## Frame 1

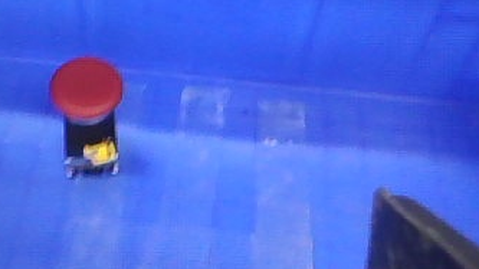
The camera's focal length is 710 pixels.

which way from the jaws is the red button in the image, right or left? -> left
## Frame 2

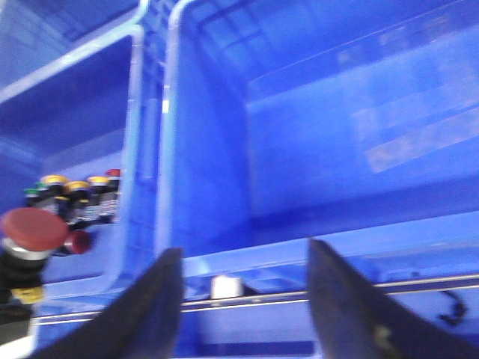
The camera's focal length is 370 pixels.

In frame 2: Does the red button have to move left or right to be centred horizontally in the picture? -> right
